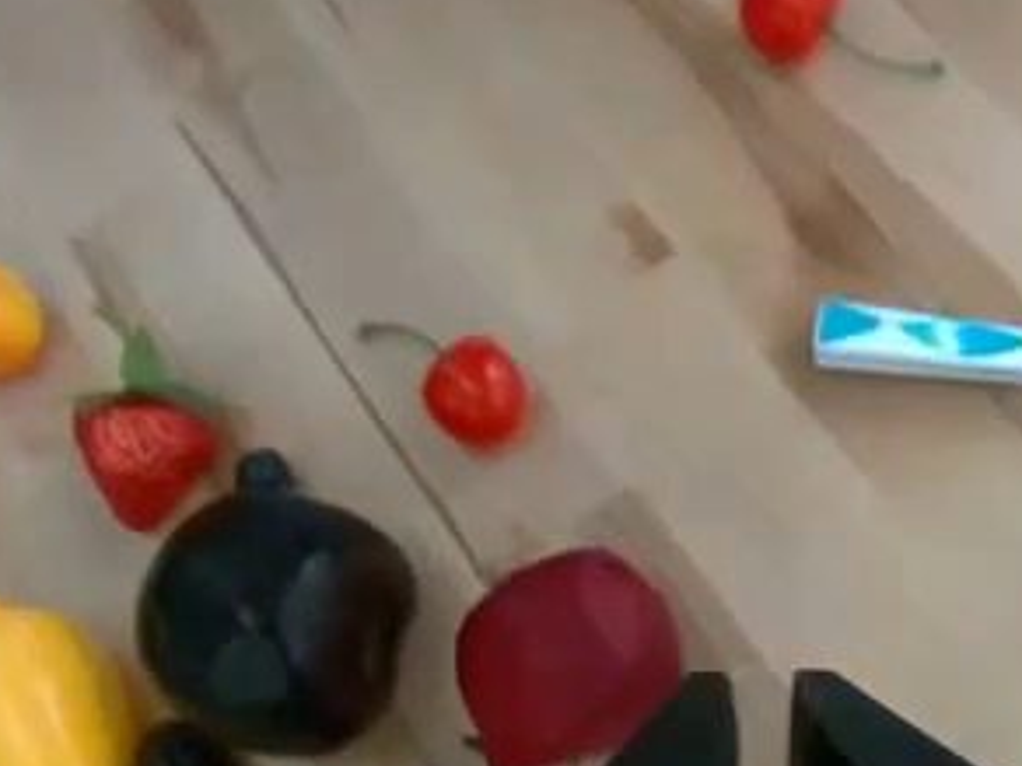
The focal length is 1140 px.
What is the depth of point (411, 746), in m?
0.261
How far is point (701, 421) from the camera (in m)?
0.274
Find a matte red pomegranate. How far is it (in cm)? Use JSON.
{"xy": [565, 652], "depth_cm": 22.3}
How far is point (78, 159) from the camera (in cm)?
31.6
